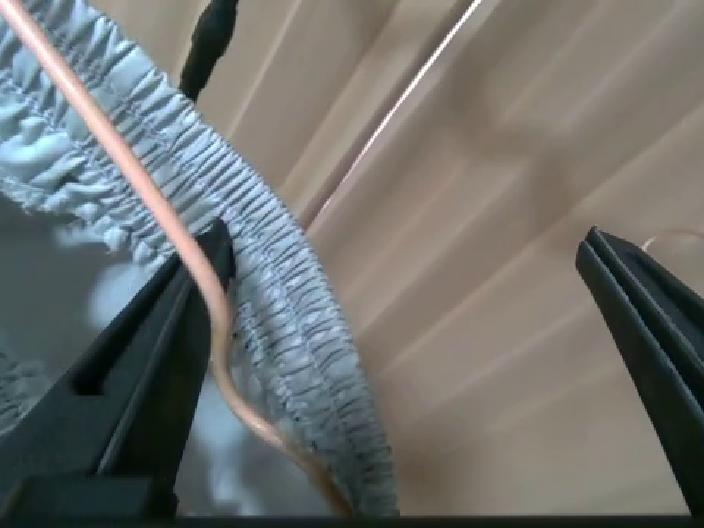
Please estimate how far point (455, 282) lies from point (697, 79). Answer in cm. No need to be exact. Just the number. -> 37
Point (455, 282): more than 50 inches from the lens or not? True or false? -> False.
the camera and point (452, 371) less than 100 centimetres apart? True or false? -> True.
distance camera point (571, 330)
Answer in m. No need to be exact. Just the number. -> 0.61
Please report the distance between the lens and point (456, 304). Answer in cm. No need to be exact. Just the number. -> 70
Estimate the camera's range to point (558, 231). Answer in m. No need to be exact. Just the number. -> 0.57
